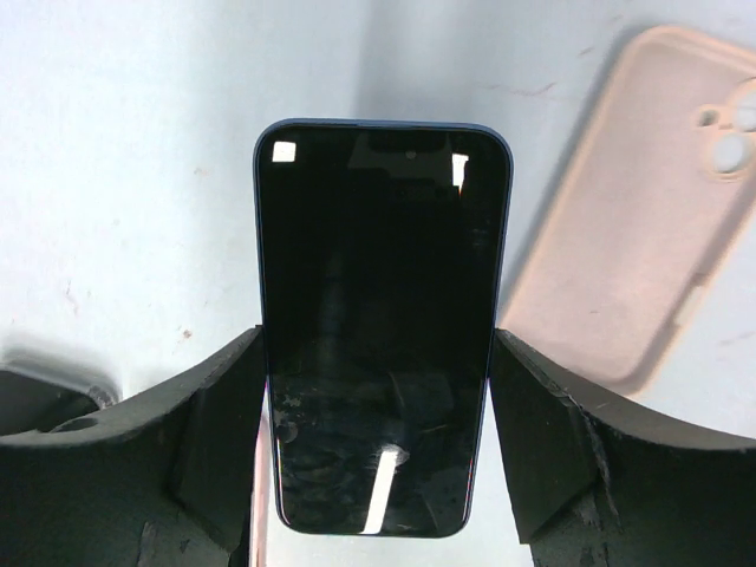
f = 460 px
I'm wondering whether the dark-blue phone at pixel column 380, row 319 is less wide than 3 cm. Reply YES or NO. NO.
which is deeper the empty beige phone case at pixel column 632, row 213 or the dark-blue phone at pixel column 380, row 319 empty beige phone case
